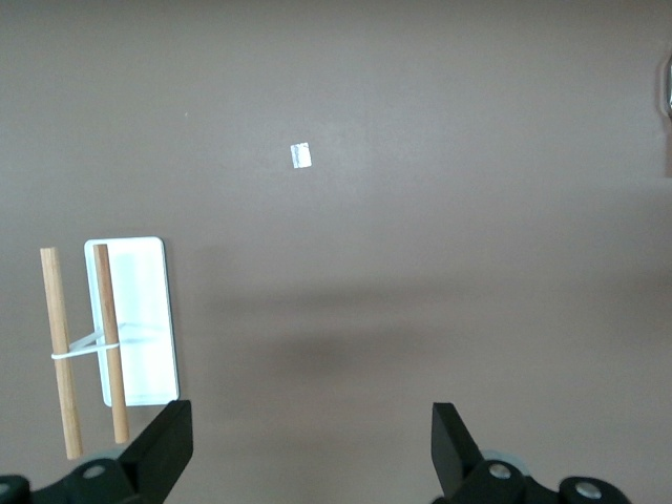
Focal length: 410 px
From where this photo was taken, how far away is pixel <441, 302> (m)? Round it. I'd estimate 0.56 m.
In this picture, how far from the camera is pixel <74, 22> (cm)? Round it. Close to 52 cm.
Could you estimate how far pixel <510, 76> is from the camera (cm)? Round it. Looks like 53 cm.
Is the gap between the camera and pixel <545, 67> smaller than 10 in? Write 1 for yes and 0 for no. 0
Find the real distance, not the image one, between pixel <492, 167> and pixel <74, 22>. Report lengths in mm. Roughly 577 mm in a straight line.
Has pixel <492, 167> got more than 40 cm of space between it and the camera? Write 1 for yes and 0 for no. 1
